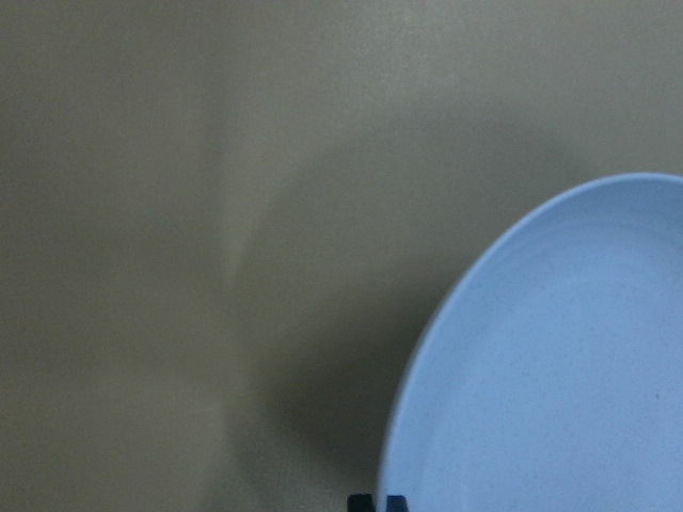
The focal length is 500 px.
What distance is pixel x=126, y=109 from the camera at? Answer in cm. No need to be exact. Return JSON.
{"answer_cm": 18}
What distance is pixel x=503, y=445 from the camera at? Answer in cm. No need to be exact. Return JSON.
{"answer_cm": 18}
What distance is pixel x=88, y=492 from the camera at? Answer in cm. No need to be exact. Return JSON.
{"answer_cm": 18}
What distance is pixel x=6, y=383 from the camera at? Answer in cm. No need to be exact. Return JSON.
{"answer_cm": 17}
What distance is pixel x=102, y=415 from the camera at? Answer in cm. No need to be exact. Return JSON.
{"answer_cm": 18}
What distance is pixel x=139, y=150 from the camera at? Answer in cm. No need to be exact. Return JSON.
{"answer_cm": 19}
